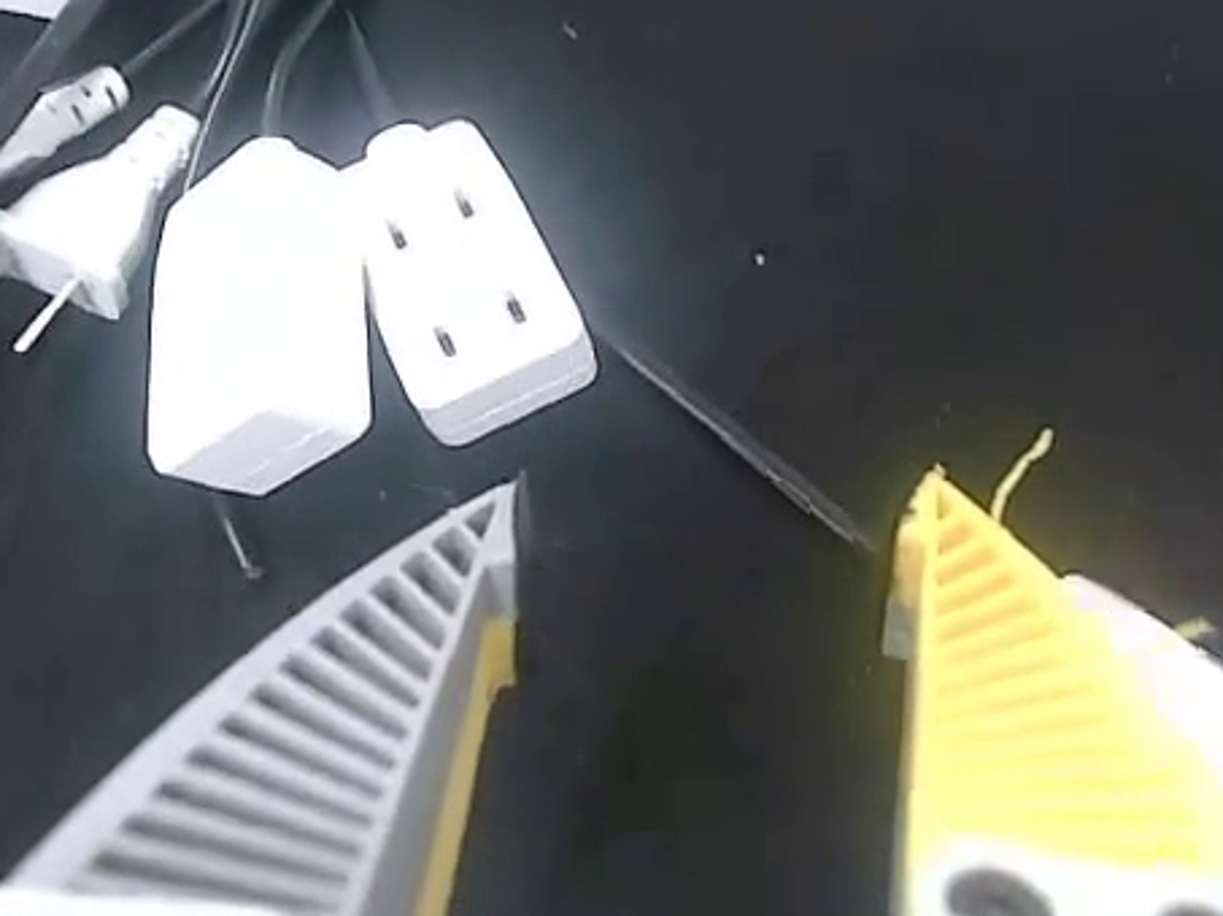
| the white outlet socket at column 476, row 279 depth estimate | 19.7 centimeters. |
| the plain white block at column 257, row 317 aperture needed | 3.3 centimeters. |
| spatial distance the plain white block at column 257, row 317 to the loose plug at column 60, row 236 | 4.1 centimeters. |
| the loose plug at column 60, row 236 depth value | 19.9 centimeters. |
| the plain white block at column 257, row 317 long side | 6.0 centimeters. |
